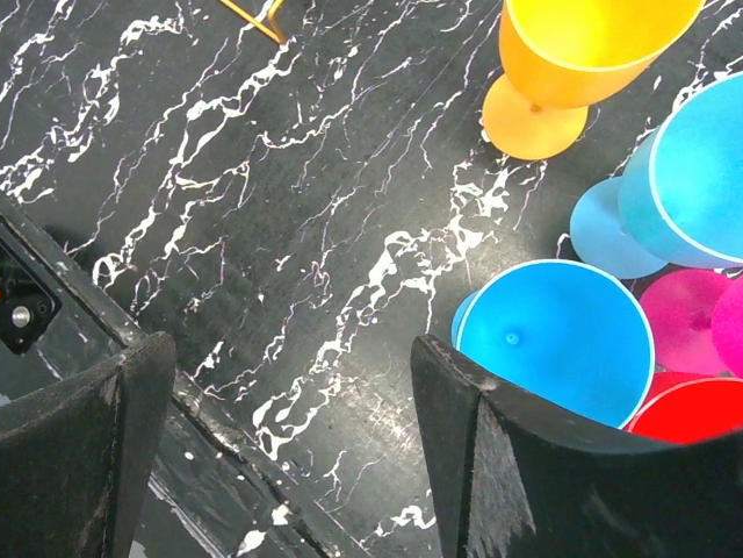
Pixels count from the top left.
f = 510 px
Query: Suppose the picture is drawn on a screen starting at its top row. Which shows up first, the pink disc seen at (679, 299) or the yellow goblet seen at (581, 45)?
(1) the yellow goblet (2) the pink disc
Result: 1
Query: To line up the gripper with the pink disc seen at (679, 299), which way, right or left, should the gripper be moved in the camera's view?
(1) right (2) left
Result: 1
